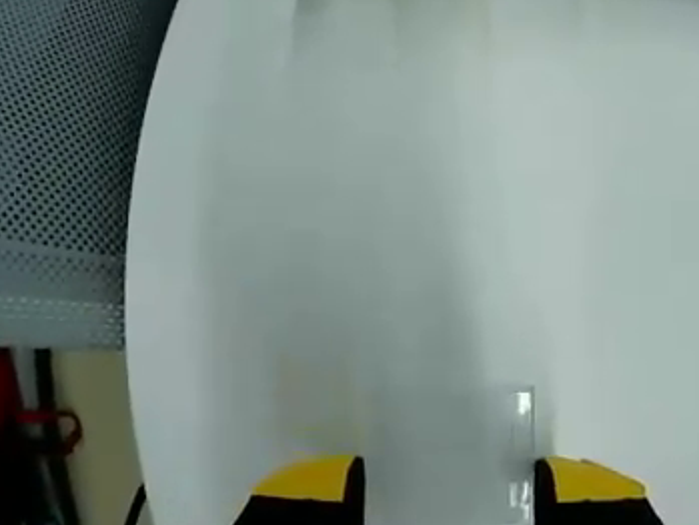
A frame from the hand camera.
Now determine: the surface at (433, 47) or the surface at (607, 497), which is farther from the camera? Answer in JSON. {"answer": "surface at (433, 47)"}
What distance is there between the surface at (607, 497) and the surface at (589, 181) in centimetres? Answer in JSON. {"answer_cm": 9.6}
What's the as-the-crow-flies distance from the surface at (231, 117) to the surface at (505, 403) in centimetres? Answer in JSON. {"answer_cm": 13.8}
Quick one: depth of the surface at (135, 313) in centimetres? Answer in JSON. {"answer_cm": 14.8}
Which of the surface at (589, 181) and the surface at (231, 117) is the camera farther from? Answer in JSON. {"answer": "surface at (231, 117)"}
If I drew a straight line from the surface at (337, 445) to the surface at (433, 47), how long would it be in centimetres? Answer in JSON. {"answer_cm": 14.0}
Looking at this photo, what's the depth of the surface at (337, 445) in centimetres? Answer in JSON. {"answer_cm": 12.4}
